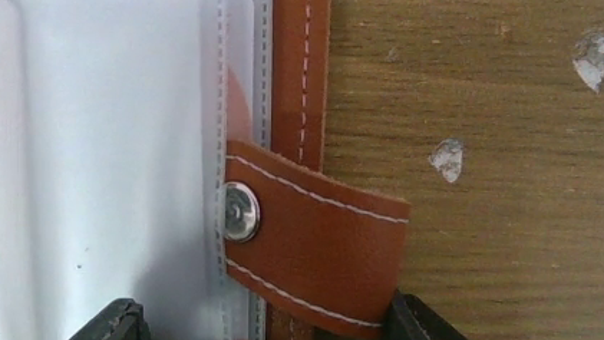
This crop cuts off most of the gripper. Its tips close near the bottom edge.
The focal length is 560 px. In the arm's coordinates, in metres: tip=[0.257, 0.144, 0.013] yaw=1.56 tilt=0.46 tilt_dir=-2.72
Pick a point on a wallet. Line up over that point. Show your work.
Wallet: pixel (134, 88)
Where the gripper would land: (264, 330)
Offset right in the image ≈ -0.019 m
Offset up in the image ≈ 0.041 m
Image right, in the arm's axes = (cos(yaw), sin(yaw)) = (cos(1.56), sin(1.56)) = (0.011, 1.000)
Image up, in the arm's axes = (-sin(yaw), cos(yaw)) = (-1.000, 0.011)
Move = offset right · image right + offset up · image up = -0.019 · (0.011, 1.000) + 0.041 · (-1.000, 0.011) = (-0.041, -0.019) m
New position = tip + move = (0.257, 0.144) + (-0.041, -0.019) = (0.216, 0.125) m
Length of the move = √((-0.041)² + (-0.019)²) = 0.045 m
Lined up to begin with (within 0.02 m)? 0.045 ≥ 0.02, so no
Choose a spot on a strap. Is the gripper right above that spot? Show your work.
Strap: pixel (324, 250)
Where the gripper would land: (264, 330)
Offset right in the image ≈ 0.011 m
Offset up in the image ≈ 0.016 m
Image right, in the arm's axes = (cos(yaw), sin(yaw)) = (cos(1.56), sin(1.56)) = (0.011, 1.000)
Image up, in the arm's axes = (-sin(yaw), cos(yaw)) = (-1.000, 0.011)
Move = offset right · image right + offset up · image up = 0.011 · (0.011, 1.000) + 0.016 · (-1.000, 0.011) = (-0.016, 0.011) m
New position = tip + move = (0.257, 0.144) + (-0.016, 0.011) = (0.241, 0.155) m
Length of the move = √((-0.016)² + 0.011²) = 0.019 m
Lined up (within 0.02 m)? 0.019 < 0.02, so yes
